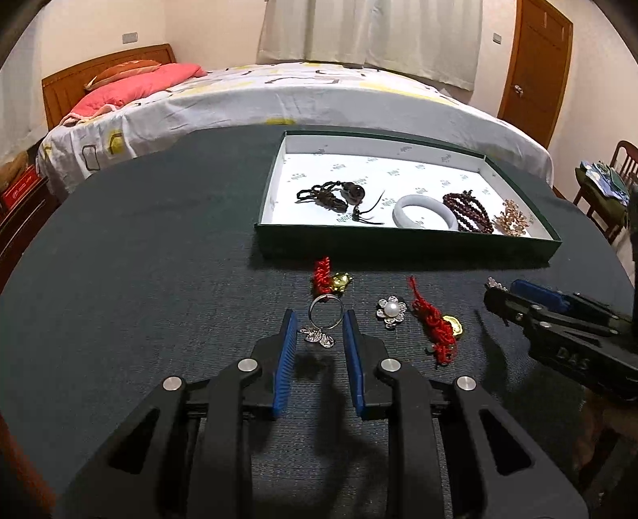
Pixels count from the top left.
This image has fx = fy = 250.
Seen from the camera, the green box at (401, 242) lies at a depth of 18.0 cm.
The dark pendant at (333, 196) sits 24.2 cm from the camera.
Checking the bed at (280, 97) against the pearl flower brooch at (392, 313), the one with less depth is the pearl flower brooch.
